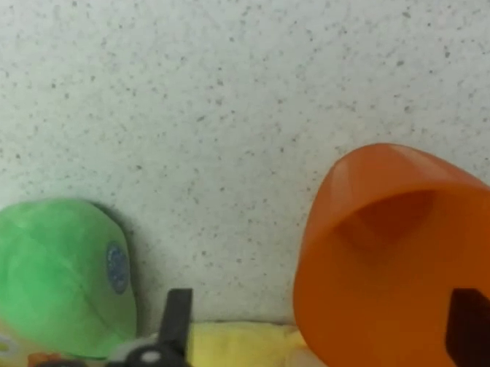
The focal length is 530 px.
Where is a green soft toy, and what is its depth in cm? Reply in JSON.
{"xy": [55, 250], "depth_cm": 21.0}
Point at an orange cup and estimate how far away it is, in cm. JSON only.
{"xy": [415, 234], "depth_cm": 21.6}
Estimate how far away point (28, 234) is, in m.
0.215
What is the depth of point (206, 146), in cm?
23.3
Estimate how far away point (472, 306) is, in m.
0.148
